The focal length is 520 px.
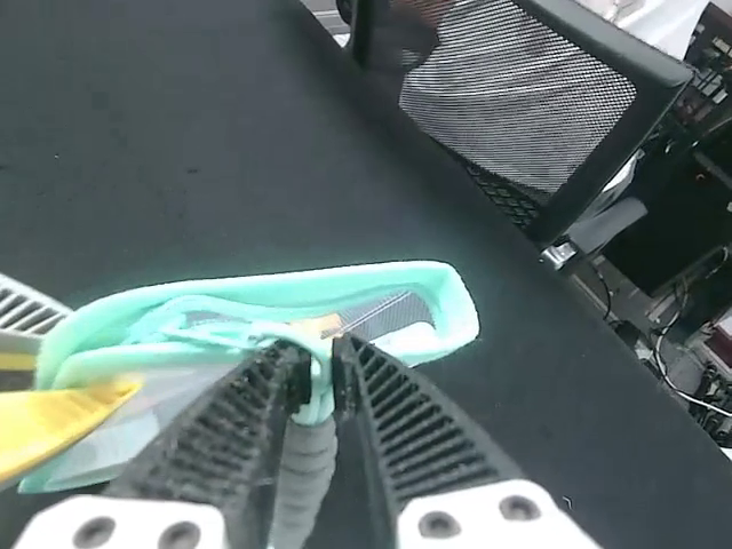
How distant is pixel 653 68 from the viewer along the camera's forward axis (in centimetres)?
46.7

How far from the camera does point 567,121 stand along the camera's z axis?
1.850 ft

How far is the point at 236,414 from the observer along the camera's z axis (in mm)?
98

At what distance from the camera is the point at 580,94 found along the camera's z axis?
534 mm

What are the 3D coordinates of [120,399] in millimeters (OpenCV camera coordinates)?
(-65, 36, 142)

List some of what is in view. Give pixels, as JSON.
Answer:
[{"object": "mesh chair", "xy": [526, 103]}]

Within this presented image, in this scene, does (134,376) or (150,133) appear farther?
(150,133)

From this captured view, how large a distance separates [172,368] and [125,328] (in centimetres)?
1.7

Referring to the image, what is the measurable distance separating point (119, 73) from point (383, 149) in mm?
253

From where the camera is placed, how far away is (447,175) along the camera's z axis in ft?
1.750

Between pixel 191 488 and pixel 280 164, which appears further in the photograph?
pixel 280 164

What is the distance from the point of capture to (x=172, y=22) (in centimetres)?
53.3

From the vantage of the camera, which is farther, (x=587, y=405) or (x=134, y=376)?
(x=587, y=405)

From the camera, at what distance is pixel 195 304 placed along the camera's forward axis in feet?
0.455

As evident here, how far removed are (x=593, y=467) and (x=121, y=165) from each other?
0.433 meters

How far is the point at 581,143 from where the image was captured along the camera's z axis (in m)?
0.569

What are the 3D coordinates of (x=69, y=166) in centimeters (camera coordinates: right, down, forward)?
(-22.1, -7.6, 39.7)

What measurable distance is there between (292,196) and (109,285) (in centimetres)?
16.6
